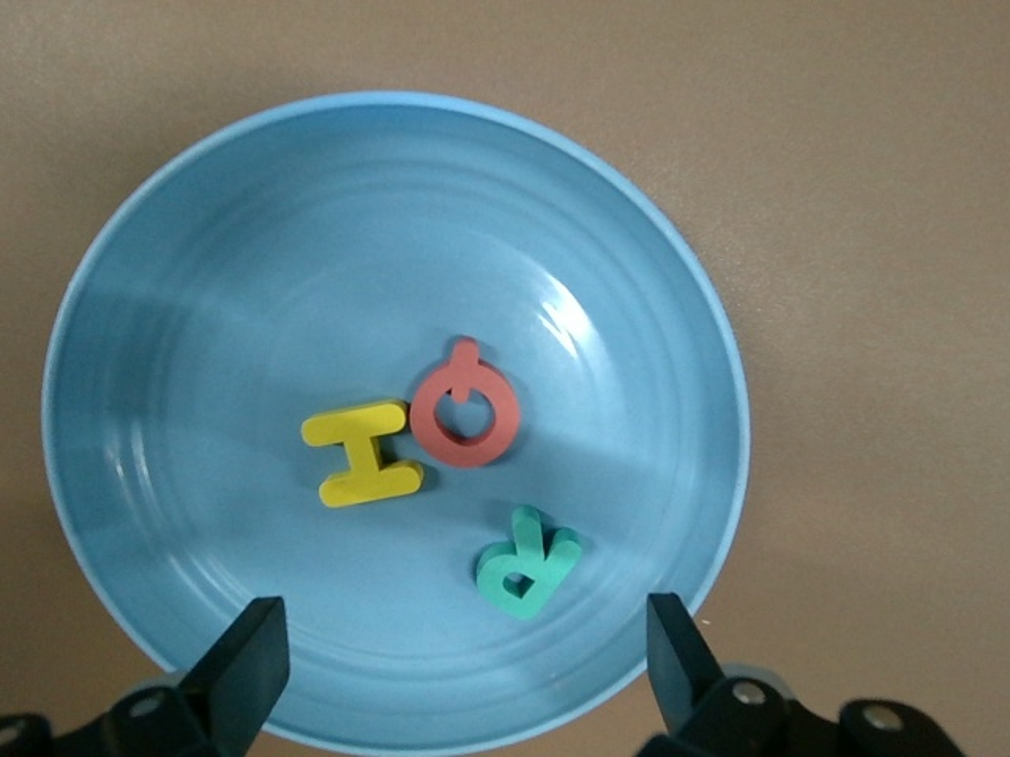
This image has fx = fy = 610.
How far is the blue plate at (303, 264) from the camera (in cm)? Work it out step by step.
True size: about 19.4 cm
Edge pixels: (44, 423), (747, 423)
Apparent size = 747 - 44 = 703 px
Depth = focal length * true size / apparent size = 610 * 19.4 / 703 = 16.8 cm
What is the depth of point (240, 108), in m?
0.172
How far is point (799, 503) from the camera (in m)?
0.206
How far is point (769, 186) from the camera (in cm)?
18.2
